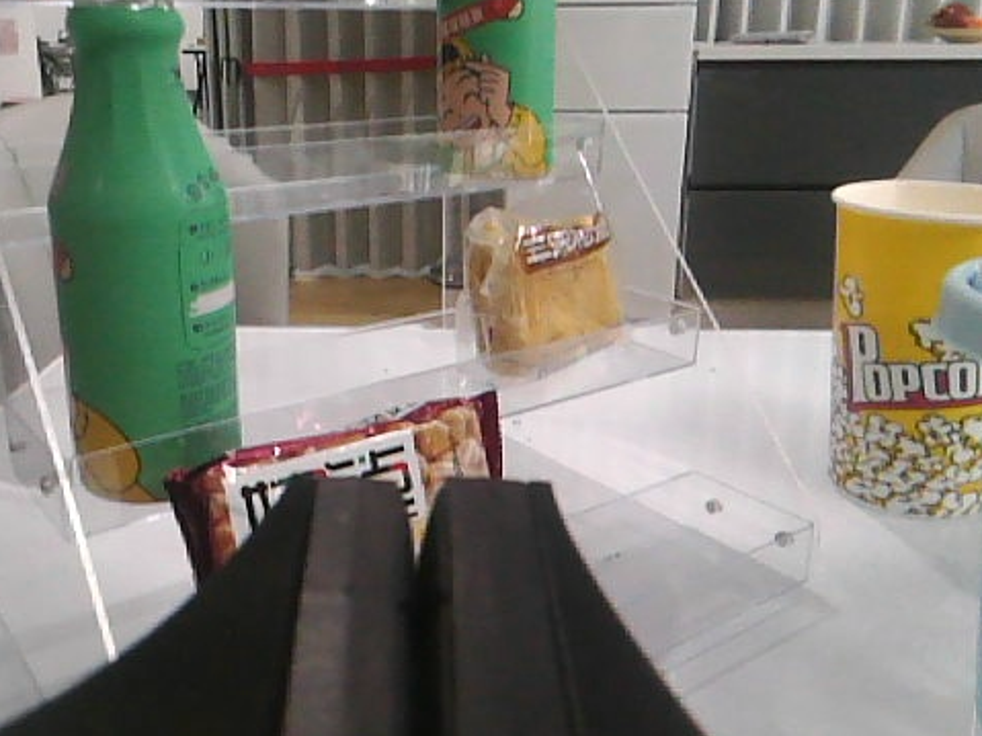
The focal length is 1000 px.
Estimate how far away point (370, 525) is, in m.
0.104
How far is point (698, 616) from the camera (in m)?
0.493
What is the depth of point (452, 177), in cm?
52.5
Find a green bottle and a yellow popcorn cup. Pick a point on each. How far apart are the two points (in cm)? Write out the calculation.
Green bottle: pixel (140, 201), depth ≈ 35.6 cm
Yellow popcorn cup: pixel (909, 398), depth ≈ 56.6 cm
Gap across the image ≈ 38.2 cm
Depth gap = 56.6 − 35.6 = 21.0 cm
Distance = √(gap across the image² + depth gap²) = √(38.2² + 21.0²) = 43.6 cm
